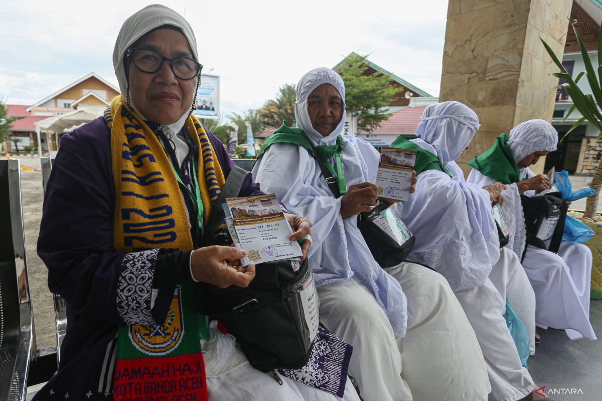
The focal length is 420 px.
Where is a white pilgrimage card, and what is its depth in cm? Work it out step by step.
Location: (262, 228)
Edge pixels: (238, 198), (286, 258)
Apparent size = √((286 − 238)² + (258 − 198)²) = 77 px
Real size ≈ 13.9 cm
Depth = focal length × real size ÷ apparent size = 420 × 13.9 ÷ 77 = 75.8 cm
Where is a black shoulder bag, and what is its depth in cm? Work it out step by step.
Location: (263, 302)
Edge pixels: (216, 201), (295, 368)
Apparent size = √((295 − 216)² + (368 − 201)²) = 185 px
Real size ≈ 34.6 cm
Depth = focal length × real size ÷ apparent size = 420 × 34.6 ÷ 185 = 78.6 cm
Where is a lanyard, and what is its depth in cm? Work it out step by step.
Location: (196, 190)
Edge pixels: (190, 149), (202, 226)
Apparent size = √((202 − 190)² + (226 − 149)²) = 78 px
Real size ≈ 16.6 cm
Depth = focal length × real size ÷ apparent size = 420 × 16.6 ÷ 78 = 89.4 cm
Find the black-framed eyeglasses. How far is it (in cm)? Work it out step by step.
Location: (157, 60)
Edge pixels: (126, 54), (199, 71)
Apparent size = √((199 − 126)² + (71 − 54)²) = 75 px
Real size ≈ 15.1 cm
Depth = focal length × real size ÷ apparent size = 420 × 15.1 ÷ 75 = 84.6 cm
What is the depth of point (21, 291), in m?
0.96
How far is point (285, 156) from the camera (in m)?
1.29
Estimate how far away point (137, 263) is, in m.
0.72
